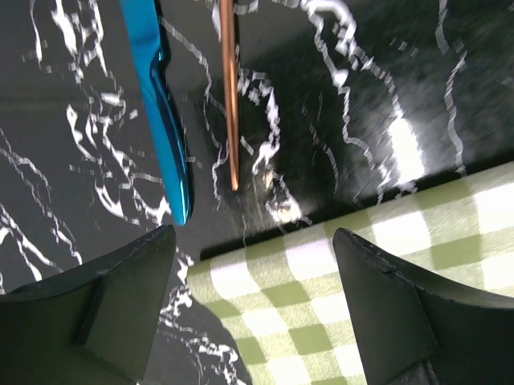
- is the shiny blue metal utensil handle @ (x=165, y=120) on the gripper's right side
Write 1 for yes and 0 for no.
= 0
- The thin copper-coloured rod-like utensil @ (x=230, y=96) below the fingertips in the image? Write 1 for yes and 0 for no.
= 0
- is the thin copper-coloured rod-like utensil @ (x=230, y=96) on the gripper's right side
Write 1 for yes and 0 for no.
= 0
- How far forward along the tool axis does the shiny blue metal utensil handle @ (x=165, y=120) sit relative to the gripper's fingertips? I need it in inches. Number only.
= 3
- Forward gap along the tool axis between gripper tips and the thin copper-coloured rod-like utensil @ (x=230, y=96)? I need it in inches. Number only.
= 3
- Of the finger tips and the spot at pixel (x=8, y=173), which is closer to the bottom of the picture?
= the finger tips
